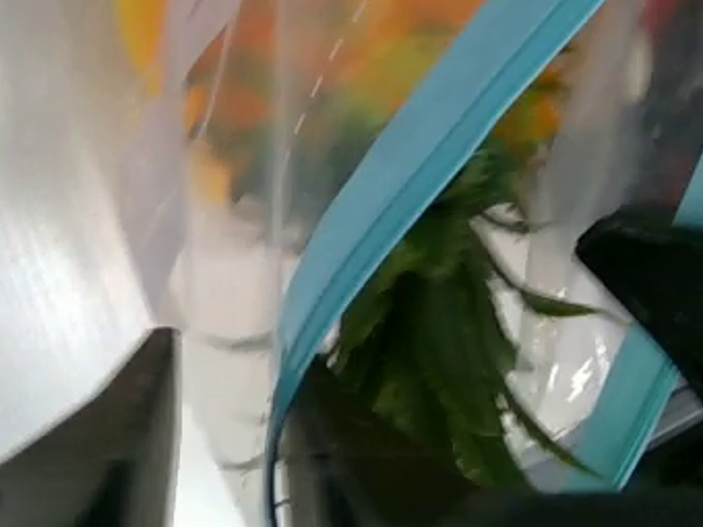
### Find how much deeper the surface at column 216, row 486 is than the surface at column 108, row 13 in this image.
9.5 centimetres

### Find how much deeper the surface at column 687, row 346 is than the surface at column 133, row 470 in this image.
9.9 centimetres

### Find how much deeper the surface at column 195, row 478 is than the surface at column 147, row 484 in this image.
27.8 centimetres

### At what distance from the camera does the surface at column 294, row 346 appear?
12.7 centimetres

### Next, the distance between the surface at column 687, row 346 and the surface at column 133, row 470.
13.7 centimetres

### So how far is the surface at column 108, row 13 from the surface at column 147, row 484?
23.6 centimetres

